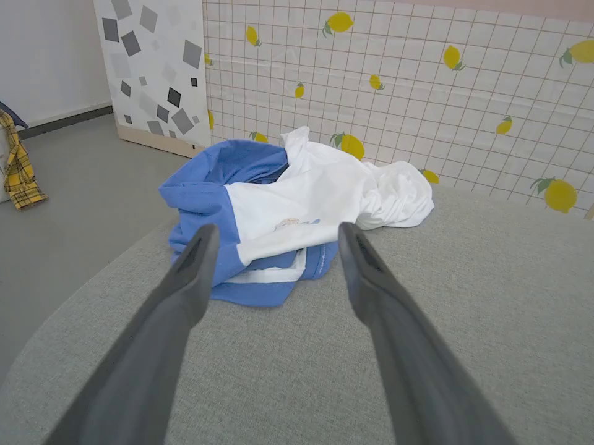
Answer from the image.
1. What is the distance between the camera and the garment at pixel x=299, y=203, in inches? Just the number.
12.7
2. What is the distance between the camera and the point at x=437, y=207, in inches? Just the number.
16.5
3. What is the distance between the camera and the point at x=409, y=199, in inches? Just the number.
15.0
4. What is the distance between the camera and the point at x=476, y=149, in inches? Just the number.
34.6
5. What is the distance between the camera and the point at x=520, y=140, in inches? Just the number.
32.7
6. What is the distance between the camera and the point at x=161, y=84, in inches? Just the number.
44.3
